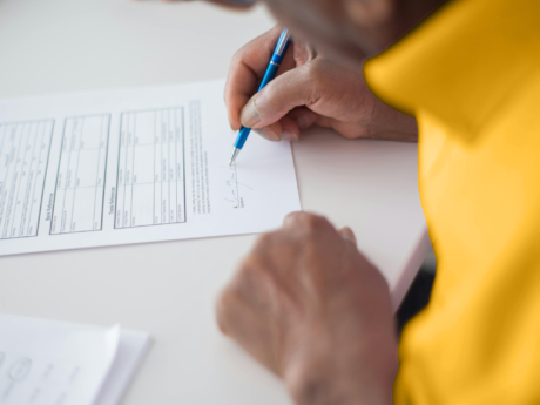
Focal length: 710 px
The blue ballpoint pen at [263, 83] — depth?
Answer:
0.608 metres
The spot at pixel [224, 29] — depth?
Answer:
0.694 metres
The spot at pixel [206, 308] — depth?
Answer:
0.501 metres
